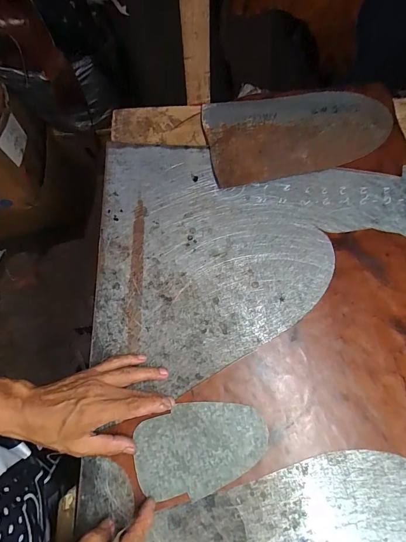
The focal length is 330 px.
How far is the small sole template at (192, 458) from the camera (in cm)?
38.4
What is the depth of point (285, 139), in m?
0.51
